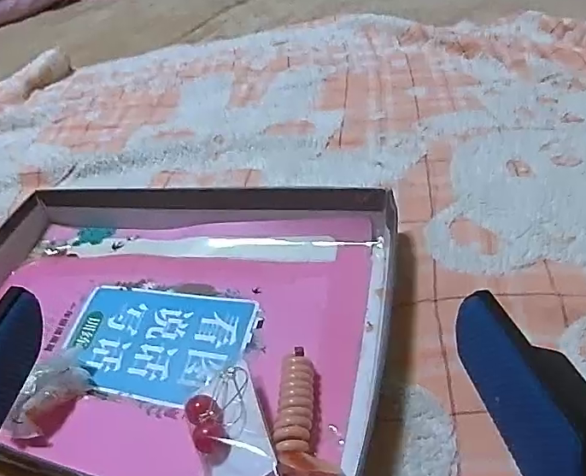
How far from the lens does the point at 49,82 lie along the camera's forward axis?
757 mm

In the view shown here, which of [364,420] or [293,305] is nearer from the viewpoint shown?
[364,420]

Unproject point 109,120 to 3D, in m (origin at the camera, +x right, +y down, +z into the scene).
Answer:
(-0.222, -0.140, 0.597)

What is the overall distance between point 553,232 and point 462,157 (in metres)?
0.119

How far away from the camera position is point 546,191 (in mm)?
370

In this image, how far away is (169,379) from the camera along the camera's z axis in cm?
29.6

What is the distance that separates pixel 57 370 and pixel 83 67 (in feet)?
2.243

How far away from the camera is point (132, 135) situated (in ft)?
1.824

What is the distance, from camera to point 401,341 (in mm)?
294

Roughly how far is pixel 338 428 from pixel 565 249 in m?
0.190

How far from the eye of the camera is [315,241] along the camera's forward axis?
0.374 meters

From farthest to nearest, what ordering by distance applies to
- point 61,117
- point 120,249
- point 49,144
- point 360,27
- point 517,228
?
point 360,27 → point 61,117 → point 49,144 → point 120,249 → point 517,228

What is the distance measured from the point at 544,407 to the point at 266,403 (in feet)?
0.694

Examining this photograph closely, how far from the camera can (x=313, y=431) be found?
0.851ft

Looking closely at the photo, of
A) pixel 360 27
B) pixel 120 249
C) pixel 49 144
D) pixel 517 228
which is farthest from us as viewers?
pixel 360 27

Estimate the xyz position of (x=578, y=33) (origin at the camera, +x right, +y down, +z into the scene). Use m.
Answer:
(0.371, -0.241, 0.559)

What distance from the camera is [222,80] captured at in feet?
2.073

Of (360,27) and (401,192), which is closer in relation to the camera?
(401,192)

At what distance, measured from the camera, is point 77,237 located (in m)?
0.419

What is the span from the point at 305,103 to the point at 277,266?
0.254m

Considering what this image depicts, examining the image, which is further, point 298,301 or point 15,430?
point 298,301

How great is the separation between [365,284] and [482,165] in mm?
159

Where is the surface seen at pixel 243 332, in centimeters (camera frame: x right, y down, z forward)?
(-2.9, 5.8, 31.6)
